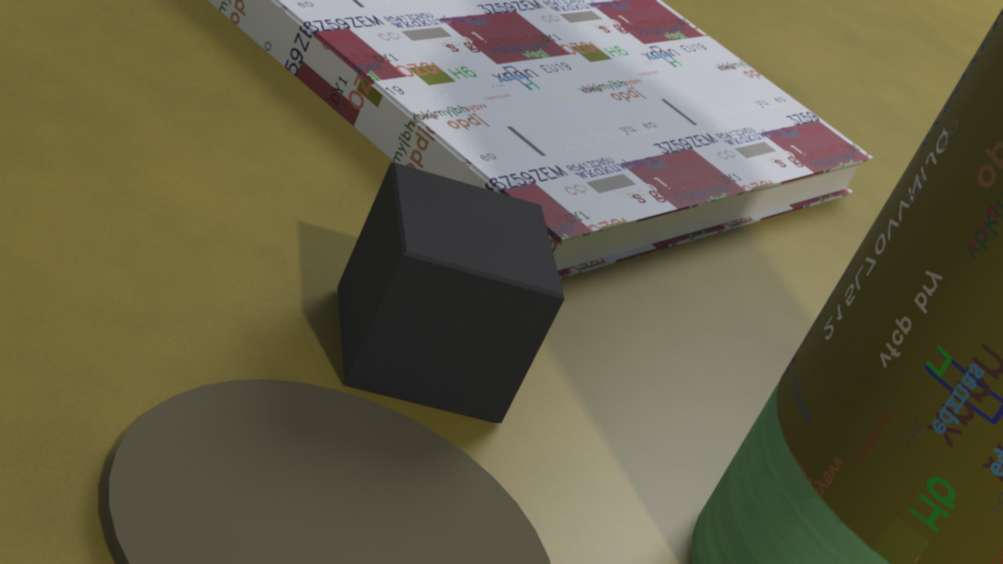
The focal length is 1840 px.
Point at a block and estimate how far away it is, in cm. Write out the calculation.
Location: (447, 294)
Edge pixels: (418, 403), (481, 187)
Size in pixels = √((481 − 418)² + (403 − 187)²) = 225 px
Physical size ≈ 5.0 cm
Distance = focal length × physical size / size in pixels = 1840 × 5.0 / 225 = 40.9 cm
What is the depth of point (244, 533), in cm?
33.2
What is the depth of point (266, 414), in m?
0.36
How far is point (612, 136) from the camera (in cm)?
50.7
